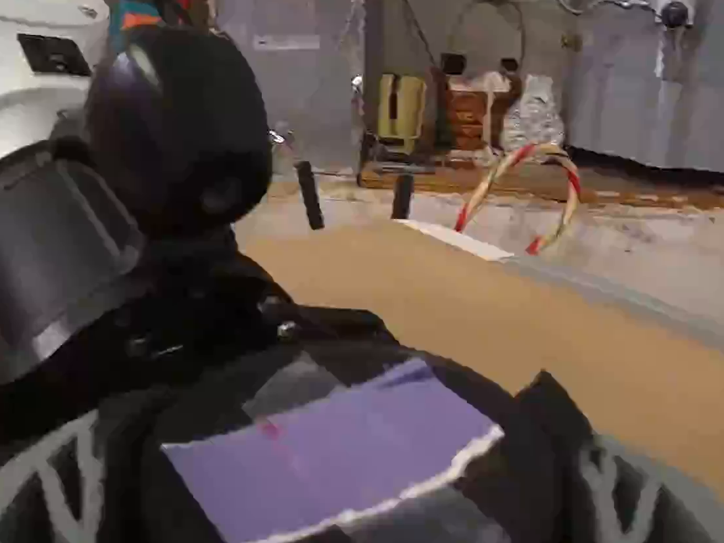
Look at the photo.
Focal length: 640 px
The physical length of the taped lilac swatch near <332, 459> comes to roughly five centimetres.
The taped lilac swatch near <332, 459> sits ten centimetres from the camera.
